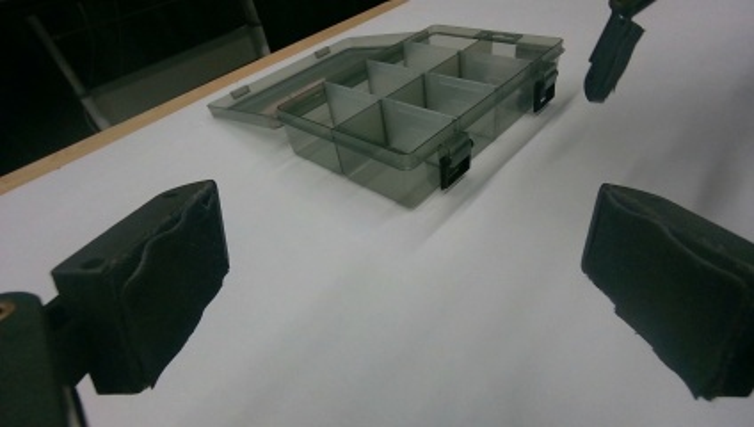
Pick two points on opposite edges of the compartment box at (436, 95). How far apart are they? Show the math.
Physical span ≈ 22.0 cm
Edge pixels: (305, 157), (558, 39)
Span in the image = √((558 − 305)² + (157 − 39)²) = 279 px
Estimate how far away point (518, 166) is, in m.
0.259
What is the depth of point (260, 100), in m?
0.391
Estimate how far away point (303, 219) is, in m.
0.248
